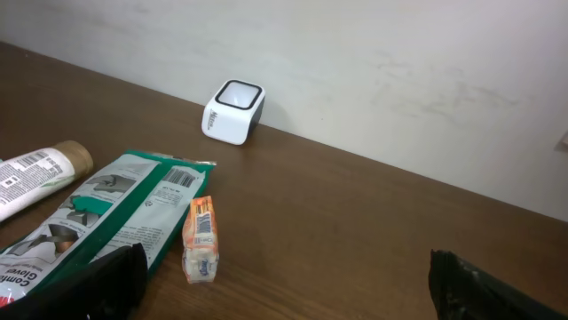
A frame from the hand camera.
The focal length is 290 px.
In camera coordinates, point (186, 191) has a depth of 37.2 centimetres.
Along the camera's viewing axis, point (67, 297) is 6.5 centimetres out.
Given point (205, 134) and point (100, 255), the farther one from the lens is point (205, 134).
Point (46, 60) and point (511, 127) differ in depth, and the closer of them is point (511, 127).
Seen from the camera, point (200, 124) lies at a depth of 59.6 centimetres.
